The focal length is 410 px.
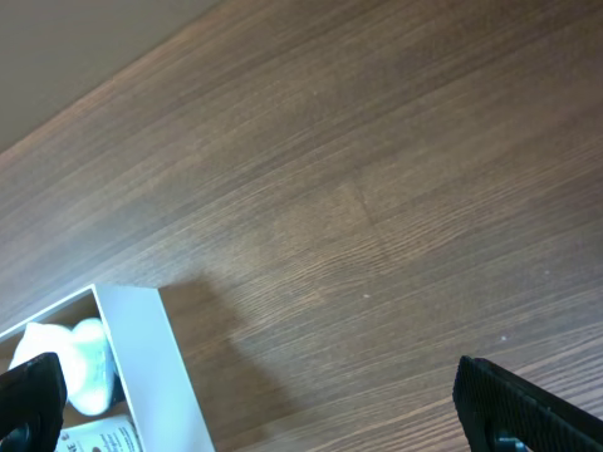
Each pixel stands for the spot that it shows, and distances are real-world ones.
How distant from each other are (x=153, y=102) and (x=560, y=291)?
476mm

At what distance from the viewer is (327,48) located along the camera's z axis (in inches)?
17.92

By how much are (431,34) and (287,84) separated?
0.158 meters

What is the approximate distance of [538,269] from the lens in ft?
1.202

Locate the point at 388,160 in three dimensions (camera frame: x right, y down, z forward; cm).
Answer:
(8.6, -6.6, 41.5)

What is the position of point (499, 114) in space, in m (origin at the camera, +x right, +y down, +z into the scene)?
(0.186, -0.105, 0.399)

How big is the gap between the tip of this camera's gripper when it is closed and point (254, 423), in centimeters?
34.2

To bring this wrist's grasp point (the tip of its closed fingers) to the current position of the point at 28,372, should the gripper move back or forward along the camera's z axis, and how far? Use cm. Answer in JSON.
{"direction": "back", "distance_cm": 1.9}

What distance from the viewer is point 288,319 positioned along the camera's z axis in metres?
0.407

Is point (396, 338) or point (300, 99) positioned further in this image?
point (300, 99)

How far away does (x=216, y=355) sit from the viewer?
0.417 m

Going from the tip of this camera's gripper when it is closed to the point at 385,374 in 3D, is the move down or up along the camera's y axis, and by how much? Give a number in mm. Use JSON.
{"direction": "down", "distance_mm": 101}

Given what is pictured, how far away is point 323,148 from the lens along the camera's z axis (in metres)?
0.433

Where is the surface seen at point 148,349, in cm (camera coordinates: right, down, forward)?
(-14.5, 11.7, 37.6)

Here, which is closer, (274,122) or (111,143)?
(274,122)

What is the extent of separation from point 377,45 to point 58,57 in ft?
1.216

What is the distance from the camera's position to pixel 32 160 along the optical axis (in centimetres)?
53.0

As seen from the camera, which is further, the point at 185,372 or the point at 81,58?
the point at 81,58

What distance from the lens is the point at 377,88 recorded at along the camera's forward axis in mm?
433

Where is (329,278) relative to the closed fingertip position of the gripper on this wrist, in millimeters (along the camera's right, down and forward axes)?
(35, 17, 311)

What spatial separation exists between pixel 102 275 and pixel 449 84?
436 mm

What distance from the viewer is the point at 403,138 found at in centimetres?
41.6

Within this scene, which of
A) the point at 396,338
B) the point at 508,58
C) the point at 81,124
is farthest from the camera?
the point at 81,124

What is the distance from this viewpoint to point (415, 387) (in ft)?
1.215

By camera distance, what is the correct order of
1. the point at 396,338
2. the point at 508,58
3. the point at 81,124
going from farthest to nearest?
the point at 81,124 > the point at 508,58 > the point at 396,338

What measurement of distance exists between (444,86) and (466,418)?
0.385 metres

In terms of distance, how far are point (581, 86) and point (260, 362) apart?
1.298 ft
